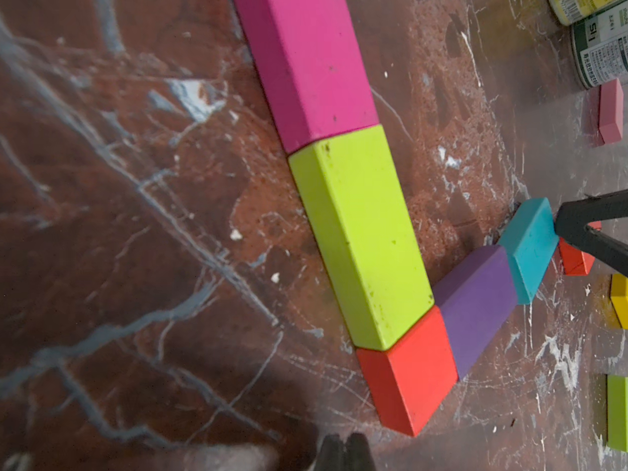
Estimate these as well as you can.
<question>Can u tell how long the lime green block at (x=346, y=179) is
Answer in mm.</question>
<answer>Somewhere around 59 mm.</answer>
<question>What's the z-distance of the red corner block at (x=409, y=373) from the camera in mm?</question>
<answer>107 mm from the camera.</answer>
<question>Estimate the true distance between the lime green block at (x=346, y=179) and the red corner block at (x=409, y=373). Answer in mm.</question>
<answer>Roughly 60 mm.</answer>
